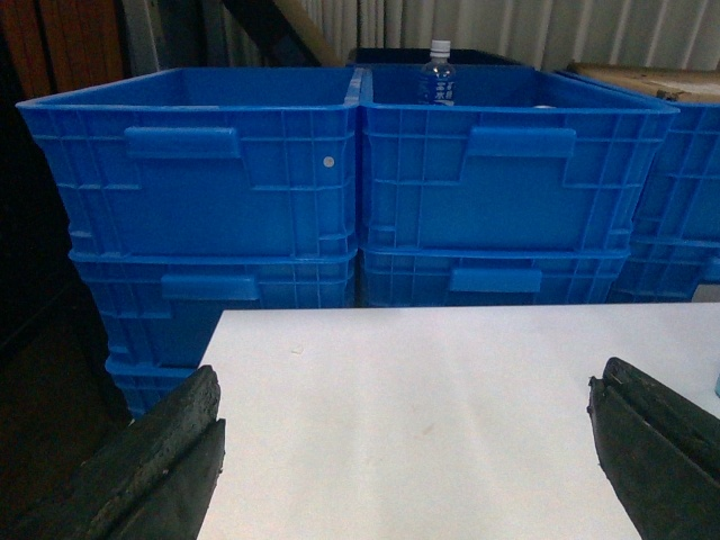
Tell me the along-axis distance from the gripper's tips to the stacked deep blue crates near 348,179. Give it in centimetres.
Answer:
38 centimetres.
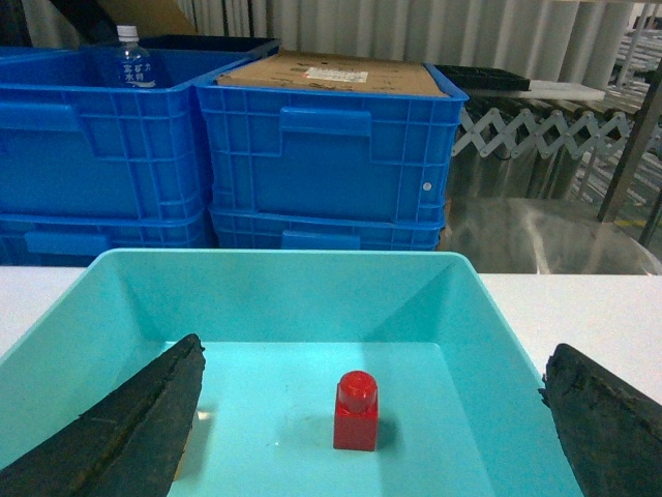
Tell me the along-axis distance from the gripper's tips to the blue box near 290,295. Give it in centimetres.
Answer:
23 centimetres.
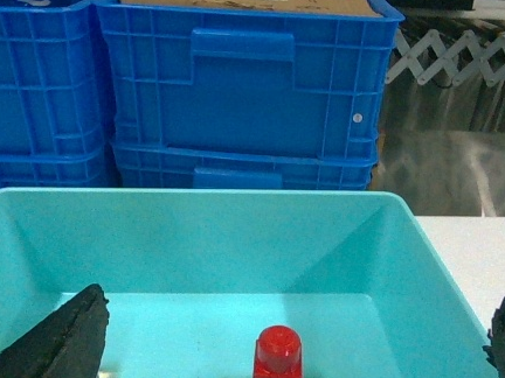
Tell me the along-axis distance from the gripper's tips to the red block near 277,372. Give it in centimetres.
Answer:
12 centimetres.
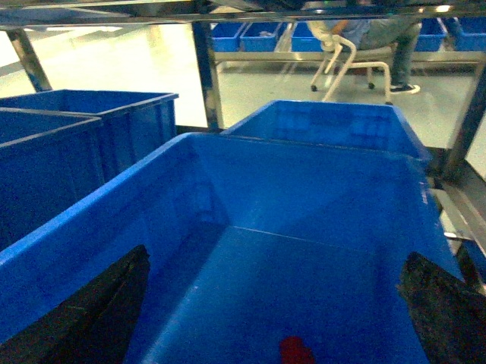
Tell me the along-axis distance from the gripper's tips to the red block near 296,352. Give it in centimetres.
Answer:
11 centimetres.
